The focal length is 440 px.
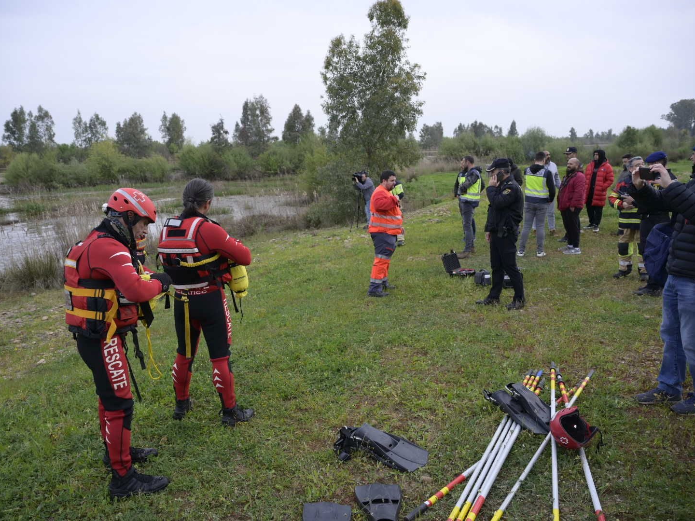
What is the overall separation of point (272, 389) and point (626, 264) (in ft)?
22.1

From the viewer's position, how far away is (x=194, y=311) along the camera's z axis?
13.4ft

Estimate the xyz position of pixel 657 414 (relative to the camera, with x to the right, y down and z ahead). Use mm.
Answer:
(2785, 1382, 4082)

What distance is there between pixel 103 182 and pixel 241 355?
152ft

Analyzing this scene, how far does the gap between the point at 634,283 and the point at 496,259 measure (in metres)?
2.80

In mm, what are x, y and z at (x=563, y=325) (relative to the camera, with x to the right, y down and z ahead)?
(2919, 882, 6094)

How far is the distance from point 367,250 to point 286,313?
4.98 metres

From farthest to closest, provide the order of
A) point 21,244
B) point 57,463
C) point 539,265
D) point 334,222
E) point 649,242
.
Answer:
point 334,222 > point 21,244 > point 539,265 > point 649,242 > point 57,463

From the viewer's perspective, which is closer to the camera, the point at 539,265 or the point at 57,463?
the point at 57,463

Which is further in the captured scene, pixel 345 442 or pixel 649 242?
pixel 649 242

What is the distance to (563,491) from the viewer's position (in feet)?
10.9

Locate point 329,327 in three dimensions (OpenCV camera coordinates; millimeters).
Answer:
(-270, 1010, 6722)

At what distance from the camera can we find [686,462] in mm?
3492

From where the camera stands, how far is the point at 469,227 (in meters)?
10.6

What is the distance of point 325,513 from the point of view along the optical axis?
3.20 meters

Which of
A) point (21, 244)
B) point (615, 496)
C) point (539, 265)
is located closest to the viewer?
point (615, 496)

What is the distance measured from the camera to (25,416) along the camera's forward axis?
4814 mm

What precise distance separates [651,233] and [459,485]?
12.9 feet

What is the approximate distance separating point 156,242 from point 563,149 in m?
30.6

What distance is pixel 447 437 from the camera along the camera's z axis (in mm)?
3978

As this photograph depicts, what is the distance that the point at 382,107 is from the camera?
69.0 feet

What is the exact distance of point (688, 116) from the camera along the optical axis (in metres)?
75.1

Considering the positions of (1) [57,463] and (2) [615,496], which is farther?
(1) [57,463]
